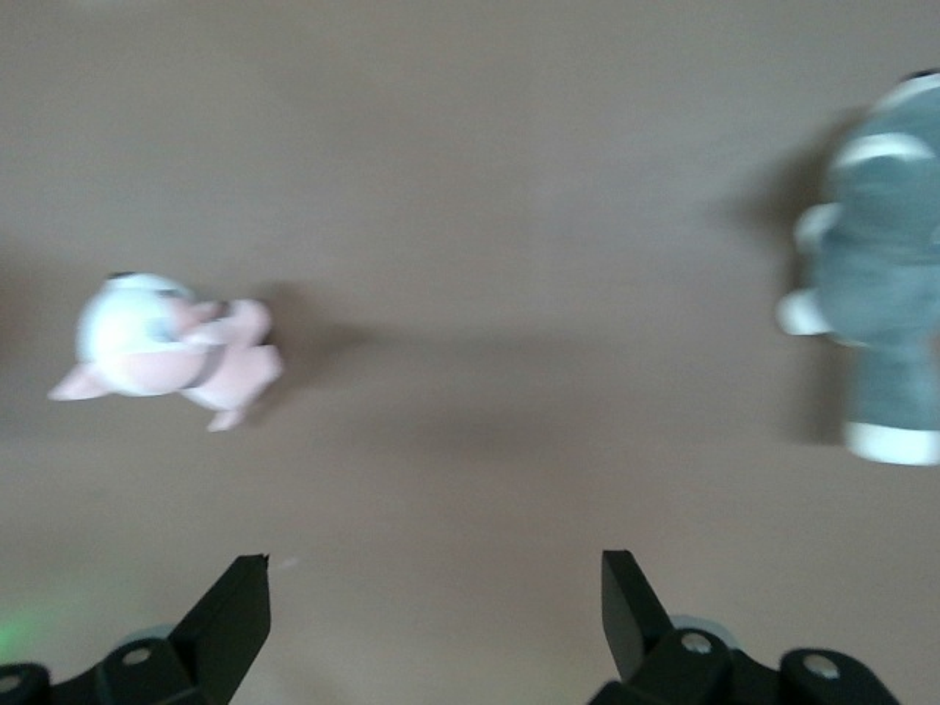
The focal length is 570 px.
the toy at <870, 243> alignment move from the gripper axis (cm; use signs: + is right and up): [28.7, 11.0]
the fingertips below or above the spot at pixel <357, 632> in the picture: above
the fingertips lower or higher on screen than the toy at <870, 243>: lower
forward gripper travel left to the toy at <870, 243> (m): 0.237
